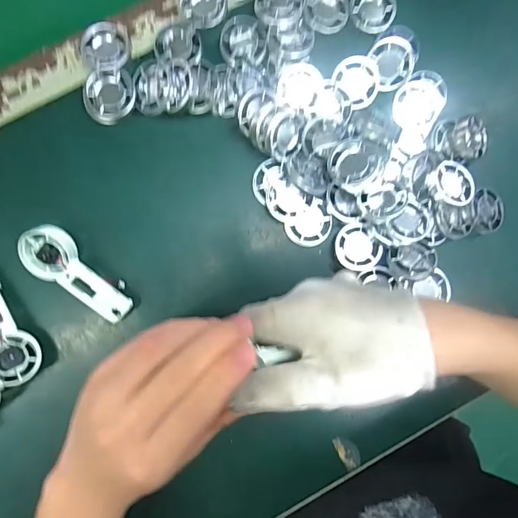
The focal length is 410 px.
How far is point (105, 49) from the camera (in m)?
0.330
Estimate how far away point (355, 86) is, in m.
0.330
